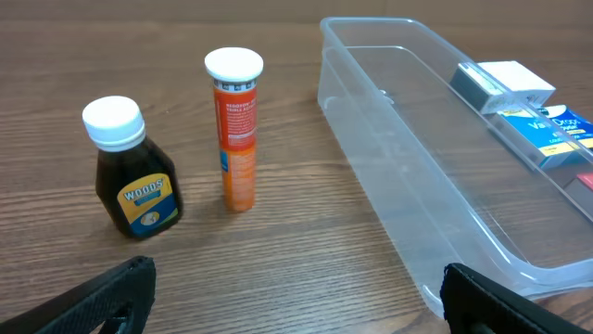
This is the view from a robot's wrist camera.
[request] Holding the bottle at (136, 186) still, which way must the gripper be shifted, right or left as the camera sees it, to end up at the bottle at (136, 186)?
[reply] left
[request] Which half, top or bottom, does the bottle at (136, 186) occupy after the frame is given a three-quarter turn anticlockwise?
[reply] top
